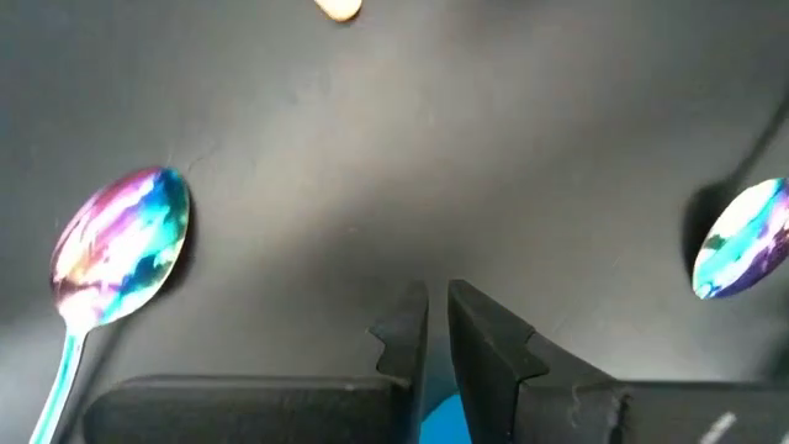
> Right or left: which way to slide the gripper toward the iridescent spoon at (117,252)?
left
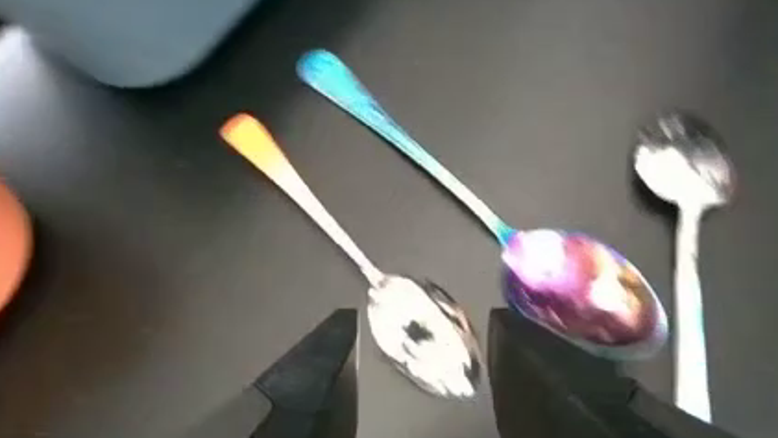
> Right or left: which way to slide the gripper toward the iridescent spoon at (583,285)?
right
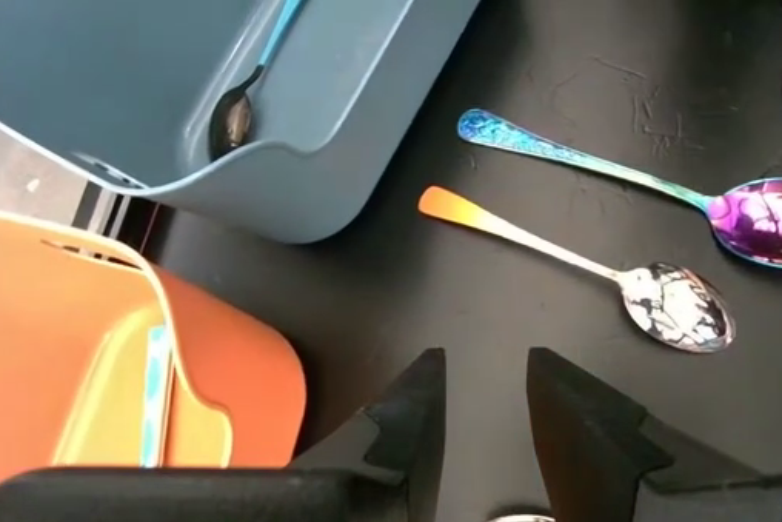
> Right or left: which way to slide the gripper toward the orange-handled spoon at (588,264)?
right
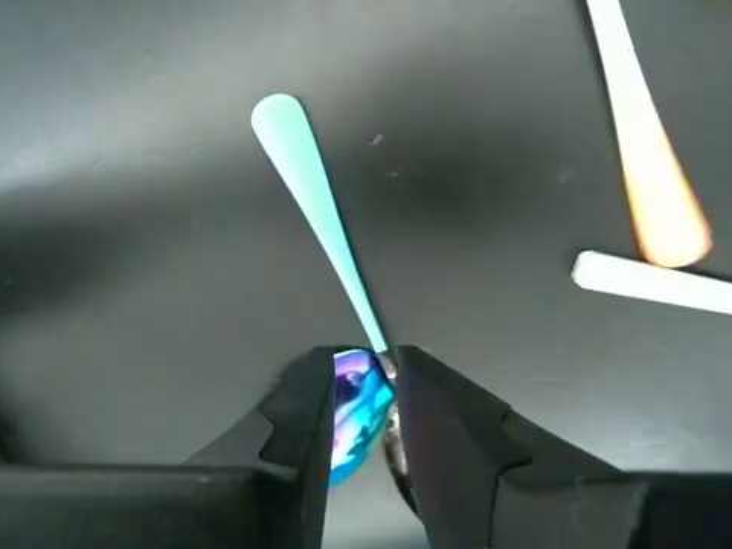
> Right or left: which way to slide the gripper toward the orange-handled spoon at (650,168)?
right
